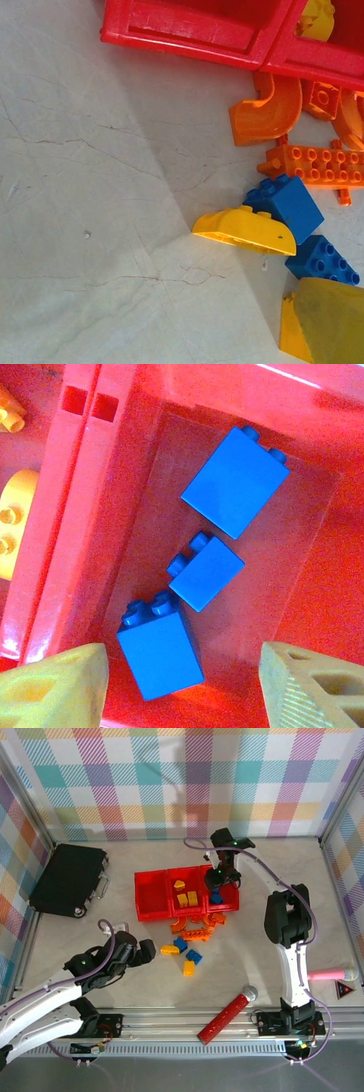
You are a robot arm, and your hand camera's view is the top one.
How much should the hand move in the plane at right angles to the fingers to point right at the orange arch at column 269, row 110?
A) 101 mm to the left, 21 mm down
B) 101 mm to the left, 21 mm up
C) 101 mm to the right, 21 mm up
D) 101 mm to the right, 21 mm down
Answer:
C) 101 mm to the right, 21 mm up
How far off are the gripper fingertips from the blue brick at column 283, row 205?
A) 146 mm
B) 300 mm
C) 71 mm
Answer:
A) 146 mm
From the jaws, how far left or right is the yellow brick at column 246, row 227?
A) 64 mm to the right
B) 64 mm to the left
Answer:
A) 64 mm to the right
